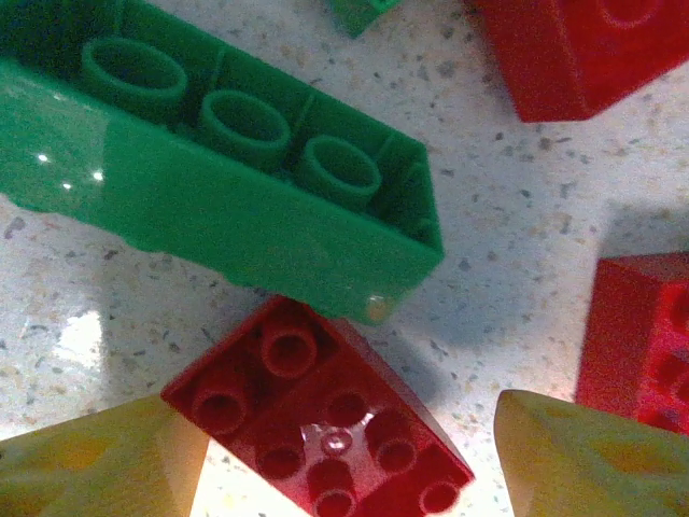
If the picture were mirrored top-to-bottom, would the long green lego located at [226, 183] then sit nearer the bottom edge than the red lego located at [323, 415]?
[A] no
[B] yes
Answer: [B] yes
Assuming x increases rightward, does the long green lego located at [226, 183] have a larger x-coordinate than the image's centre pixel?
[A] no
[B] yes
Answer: [A] no
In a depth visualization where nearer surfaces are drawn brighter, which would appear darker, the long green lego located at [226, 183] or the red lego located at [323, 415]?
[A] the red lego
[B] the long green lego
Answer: [A] the red lego
